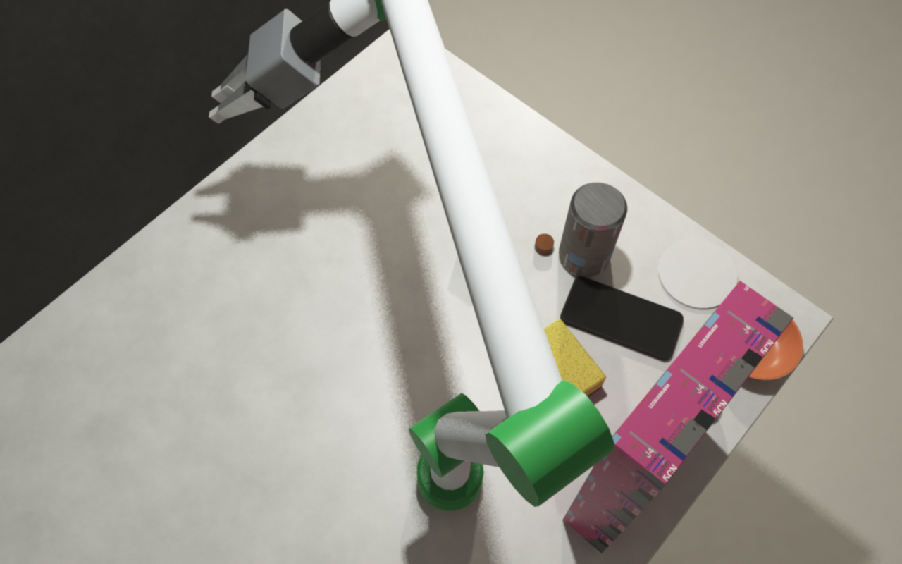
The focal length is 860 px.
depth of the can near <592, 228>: 0.98m.
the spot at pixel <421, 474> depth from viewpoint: 0.93m.
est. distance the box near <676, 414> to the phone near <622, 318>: 0.37m.
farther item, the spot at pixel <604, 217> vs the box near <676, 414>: The spot at pixel <604, 217>.
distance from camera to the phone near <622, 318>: 1.05m.
